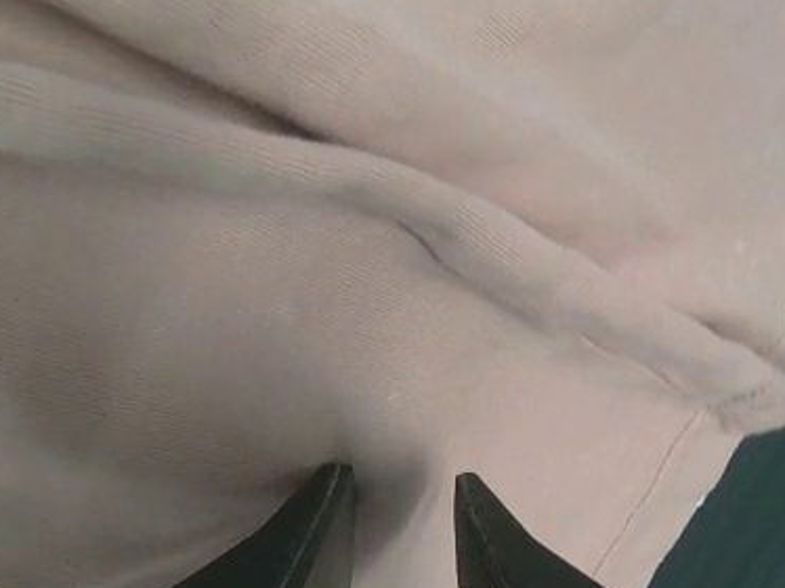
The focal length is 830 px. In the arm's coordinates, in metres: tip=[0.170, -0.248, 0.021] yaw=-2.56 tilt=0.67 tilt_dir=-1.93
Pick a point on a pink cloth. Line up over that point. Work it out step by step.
Pink cloth: at (173, 192)
Spot straight below the gripper: (374, 465)
Gap right in the image: about -0.031 m
Gap up in the image: about 0.056 m
Image right, in the arm's axes = (cos(yaw), sin(yaw)) = (cos(-2.56), sin(-2.56)) = (-0.836, -0.549)
Image up, in the arm's axes = (-sin(yaw), cos(yaw)) = (0.549, -0.836)
Move = gap right * image right + gap up * image up = -0.031 * (-0.836, -0.549) + 0.056 * (0.549, -0.836) = (0.057, -0.030) m
Target = tip + move = (0.170, -0.248) + (0.057, -0.030) = (0.227, -0.278) m
Length of the move = sqrt(0.057^2 + (-0.030)^2) = 0.064 m
Lined up before the move (within 0.02 m)? 0.064 >= 0.02, so no
